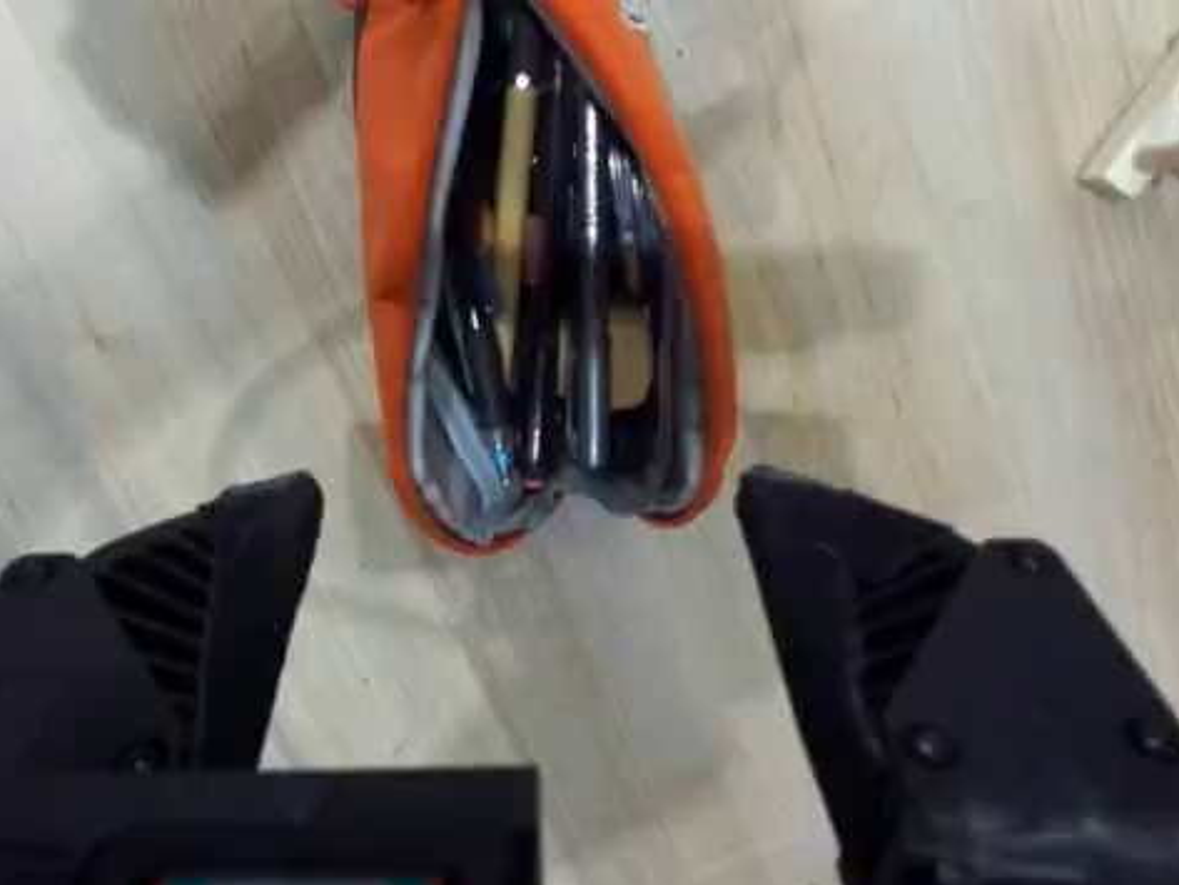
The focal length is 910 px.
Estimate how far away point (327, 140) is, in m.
0.325
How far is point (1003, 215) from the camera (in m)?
0.330
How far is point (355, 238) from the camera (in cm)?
33.3
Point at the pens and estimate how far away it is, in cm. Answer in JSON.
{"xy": [559, 225], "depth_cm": 29.3}
